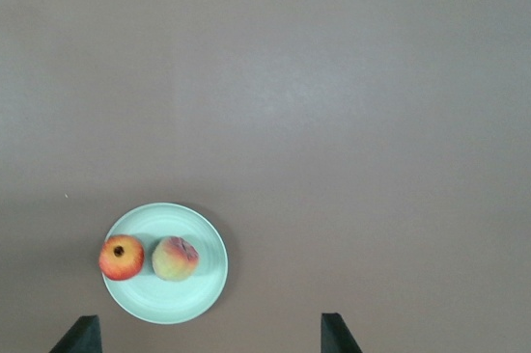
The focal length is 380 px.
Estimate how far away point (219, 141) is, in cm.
65.8
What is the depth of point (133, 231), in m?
0.671
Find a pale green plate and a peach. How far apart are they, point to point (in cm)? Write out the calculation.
Pale green plate: at (154, 299), depth ≈ 68.8 cm
Peach: at (174, 256), depth ≈ 61.8 cm
Gap across the image ≈ 10.5 cm
Depth gap = 68.8 − 61.8 = 7.0 cm
Straight-line distance = √(gap across the image² + depth gap²) = √(10.5² + 7.0²) = 12.6 cm
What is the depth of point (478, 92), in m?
0.651
